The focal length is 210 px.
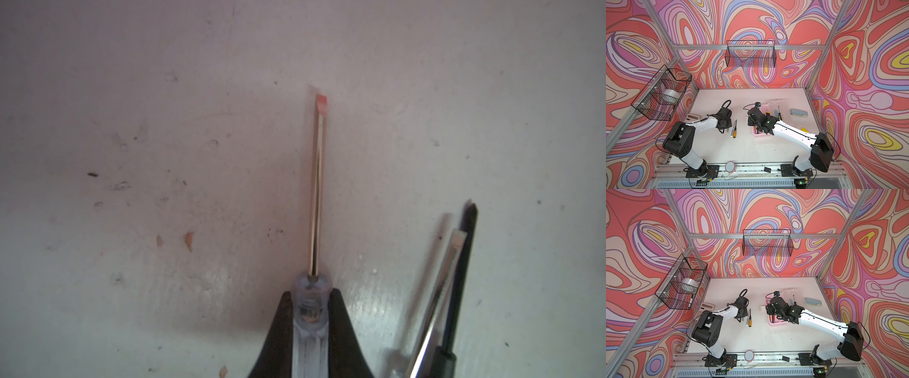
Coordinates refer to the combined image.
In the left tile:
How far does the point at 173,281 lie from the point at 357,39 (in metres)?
0.127

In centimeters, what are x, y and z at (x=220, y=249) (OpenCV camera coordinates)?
(-3.8, 2.6, 9.4)

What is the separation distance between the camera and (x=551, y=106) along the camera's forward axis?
0.318 feet

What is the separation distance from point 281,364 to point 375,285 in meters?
0.057

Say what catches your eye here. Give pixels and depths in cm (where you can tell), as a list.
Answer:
- clear-handled screwdriver (317, 183)
- table (131, 130): 8.7 cm

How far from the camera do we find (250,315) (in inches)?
3.88

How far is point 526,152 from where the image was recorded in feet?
0.323

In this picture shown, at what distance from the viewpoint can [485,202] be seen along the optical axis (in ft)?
0.327

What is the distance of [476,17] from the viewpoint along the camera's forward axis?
0.298ft

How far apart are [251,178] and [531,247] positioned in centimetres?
13.8

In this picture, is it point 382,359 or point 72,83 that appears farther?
point 382,359

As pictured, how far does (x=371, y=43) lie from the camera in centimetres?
8.9

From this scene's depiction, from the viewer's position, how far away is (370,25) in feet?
0.291

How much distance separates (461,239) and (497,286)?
0.033 meters

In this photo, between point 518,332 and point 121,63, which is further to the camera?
point 518,332

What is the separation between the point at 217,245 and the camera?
9.4cm

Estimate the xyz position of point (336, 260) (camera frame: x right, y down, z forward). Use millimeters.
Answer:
(15, 32, 98)
